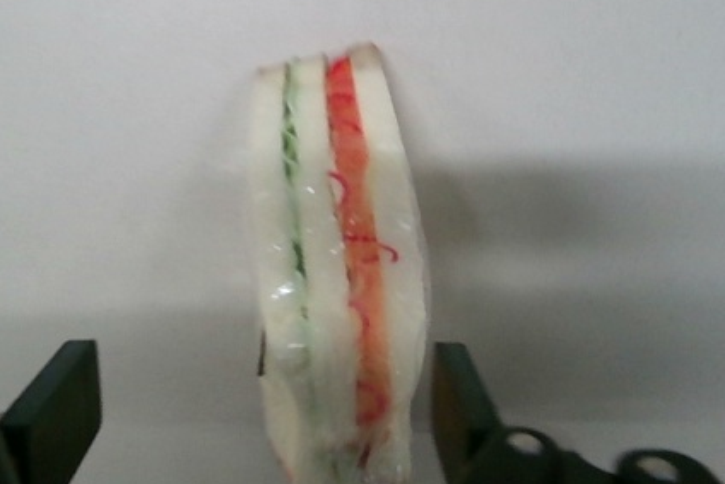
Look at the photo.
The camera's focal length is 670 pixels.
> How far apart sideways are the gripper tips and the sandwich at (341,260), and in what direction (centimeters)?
right 1.9
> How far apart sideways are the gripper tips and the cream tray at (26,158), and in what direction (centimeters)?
left 10.3
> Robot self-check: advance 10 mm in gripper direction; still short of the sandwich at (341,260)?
yep
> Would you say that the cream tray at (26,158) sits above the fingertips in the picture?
yep
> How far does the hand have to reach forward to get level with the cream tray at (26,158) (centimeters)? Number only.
10.6
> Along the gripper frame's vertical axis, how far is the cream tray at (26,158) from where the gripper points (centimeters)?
up 3.1
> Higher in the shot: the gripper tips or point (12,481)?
the gripper tips
